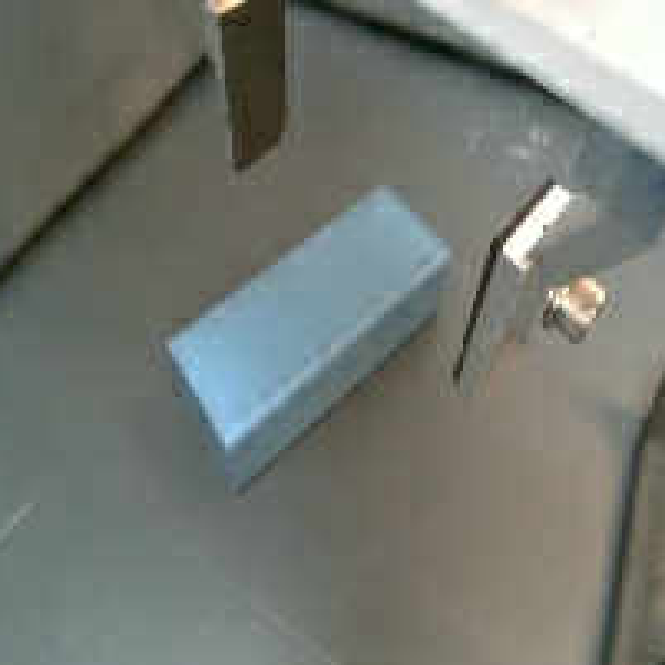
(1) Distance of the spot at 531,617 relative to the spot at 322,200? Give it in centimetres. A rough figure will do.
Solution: 16
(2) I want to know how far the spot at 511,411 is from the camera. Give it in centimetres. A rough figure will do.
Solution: 19
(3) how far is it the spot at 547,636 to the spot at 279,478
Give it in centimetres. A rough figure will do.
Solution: 9
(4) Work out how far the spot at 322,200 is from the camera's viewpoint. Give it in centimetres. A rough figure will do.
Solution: 25
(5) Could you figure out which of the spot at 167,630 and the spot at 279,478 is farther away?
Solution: spot at 279,478
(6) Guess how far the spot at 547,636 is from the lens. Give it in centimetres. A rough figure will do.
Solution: 16
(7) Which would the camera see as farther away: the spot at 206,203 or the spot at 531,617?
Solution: spot at 206,203
